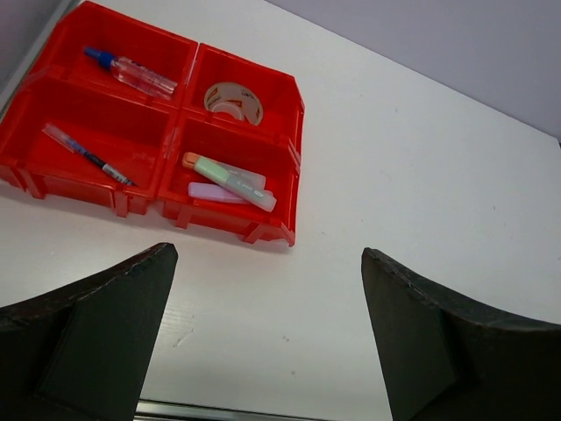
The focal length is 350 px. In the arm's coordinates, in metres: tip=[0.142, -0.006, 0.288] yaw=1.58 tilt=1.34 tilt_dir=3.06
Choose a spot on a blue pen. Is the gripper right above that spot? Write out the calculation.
Blue pen: at (51, 131)
Going straight down, the gripper lands at: (180, 328)
Gap right in the picture ≈ -0.184 m
Gap up in the picture ≈ 0.216 m
Picture right, in the arm's axes = (cos(yaw), sin(yaw)) = (cos(1.58), sin(1.58)) = (-0.009, 1.000)
Picture up, in the arm's axes = (-sin(yaw), cos(yaw)) = (-1.000, -0.009)
Move = gap right · picture right + gap up · picture up = -0.184 · (-0.009, 1.000) + 0.216 · (-1.000, -0.009) = (-0.214, -0.186) m
New position = tip + move = (0.142, -0.006) + (-0.214, -0.186) = (-0.072, -0.192) m
Distance to move = √((-0.214)² + (-0.186)²) = 0.284 m
Lined up (within 0.02 m)? 0.284 ≥ 0.02, so no
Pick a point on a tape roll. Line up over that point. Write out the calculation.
Tape roll: at (230, 98)
Going straight down, the gripper lands at: (180, 328)
Gap right in the picture ≈ 0.026 m
Gap up in the picture ≈ 0.327 m
Picture right, in the arm's axes = (cos(yaw), sin(yaw)) = (cos(1.58), sin(1.58)) = (-0.009, 1.000)
Picture up, in the arm's axes = (-sin(yaw), cos(yaw)) = (-1.000, -0.009)
Move = gap right · picture right + gap up · picture up = 0.026 · (-0.009, 1.000) + 0.327 · (-1.000, -0.009) = (-0.327, 0.023) m
New position = tip + move = (0.142, -0.006) + (-0.327, 0.023) = (-0.185, 0.017) m
Distance to move = √((-0.327)² + 0.023²) = 0.328 m
Lined up before the move (within 0.02 m)? 0.328 ≥ 0.02, so no
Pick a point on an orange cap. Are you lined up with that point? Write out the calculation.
Orange cap: at (189, 158)
Going straight down, the gripper lands at: (180, 328)
Gap right in the picture ≈ -0.019 m (measured parallel to the ground, though from here the point appears right of the landing spot)
Gap up in the picture ≈ 0.208 m
Picture right, in the arm's axes = (cos(yaw), sin(yaw)) = (cos(1.58), sin(1.58)) = (-0.009, 1.000)
Picture up, in the arm's axes = (-sin(yaw), cos(yaw)) = (-1.000, -0.009)
Move = gap right · picture right + gap up · picture up = -0.019 · (-0.009, 1.000) + 0.208 · (-1.000, -0.009) = (-0.208, -0.021) m
New position = tip + move = (0.142, -0.006) + (-0.208, -0.021) = (-0.066, -0.027) m
Distance to move = √((-0.208)² + (-0.021)²) = 0.209 m
Lined up (within 0.02 m)? 0.209 ≥ 0.02, so no
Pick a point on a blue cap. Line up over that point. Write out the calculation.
Blue cap: at (103, 57)
Going straight down, the gripper lands at: (180, 328)
Gap right in the picture ≈ -0.151 m
Gap up in the picture ≈ 0.335 m
Picture right, in the arm's axes = (cos(yaw), sin(yaw)) = (cos(1.58), sin(1.58)) = (-0.009, 1.000)
Picture up, in the arm's axes = (-sin(yaw), cos(yaw)) = (-1.000, -0.009)
Move = gap right · picture right + gap up · picture up = -0.151 · (-0.009, 1.000) + 0.335 · (-1.000, -0.009) = (-0.334, -0.154) m
New position = tip + move = (0.142, -0.006) + (-0.334, -0.154) = (-0.192, -0.160) m
Distance to move = √((-0.334)² + (-0.154)²) = 0.368 m
Lined up before the move (within 0.02 m)? 0.368 ≥ 0.02, so no
